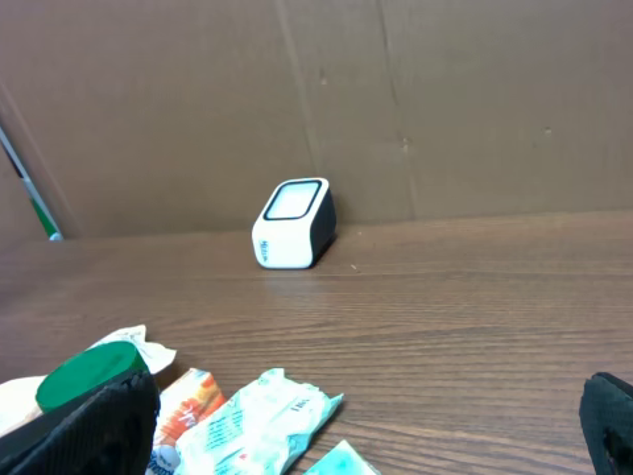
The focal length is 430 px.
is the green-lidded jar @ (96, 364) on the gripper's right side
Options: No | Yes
No
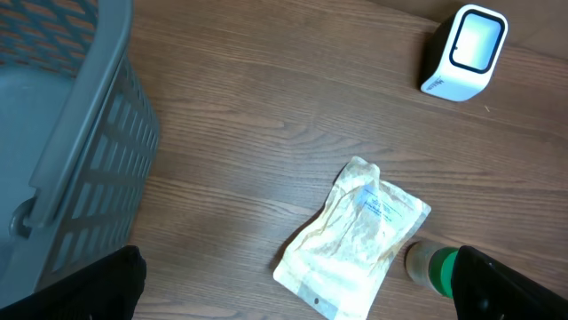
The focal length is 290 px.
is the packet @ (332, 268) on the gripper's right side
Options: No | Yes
Yes
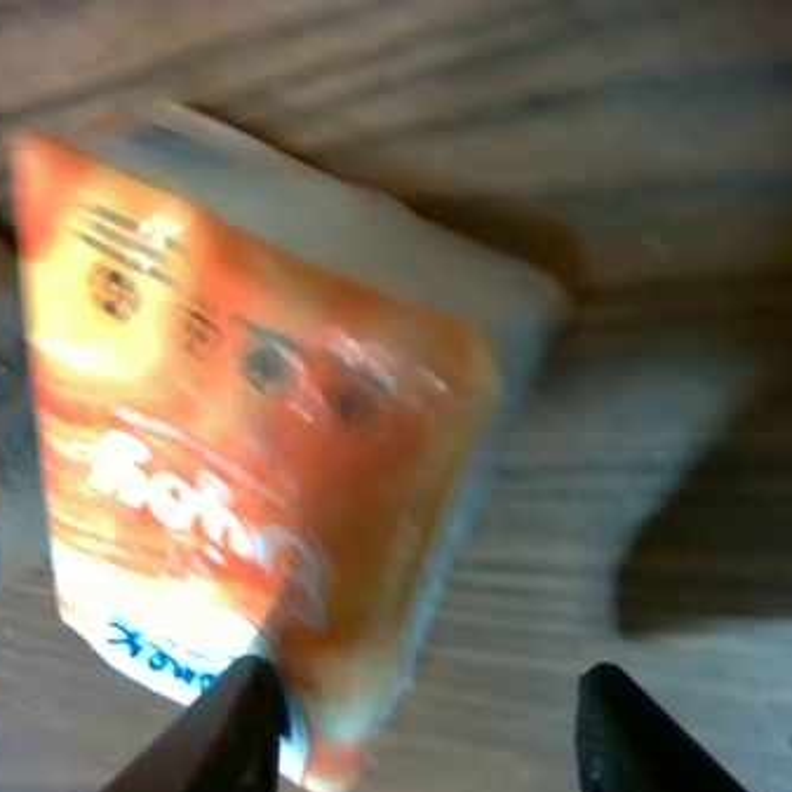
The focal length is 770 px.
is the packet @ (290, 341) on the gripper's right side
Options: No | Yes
No
